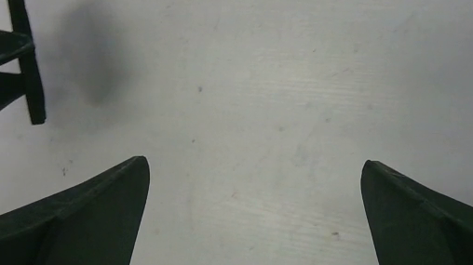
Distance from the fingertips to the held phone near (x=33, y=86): twenty-six centimetres.
